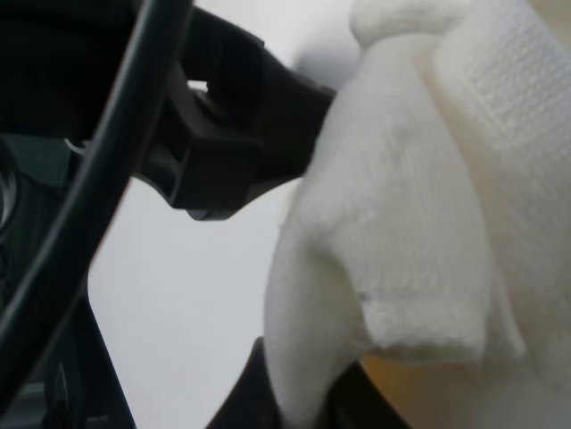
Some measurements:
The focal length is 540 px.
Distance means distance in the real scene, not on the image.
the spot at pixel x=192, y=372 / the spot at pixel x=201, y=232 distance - 7.8 centimeters
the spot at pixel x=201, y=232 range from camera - 30.4 centimeters
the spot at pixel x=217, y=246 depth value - 28.6 centimeters
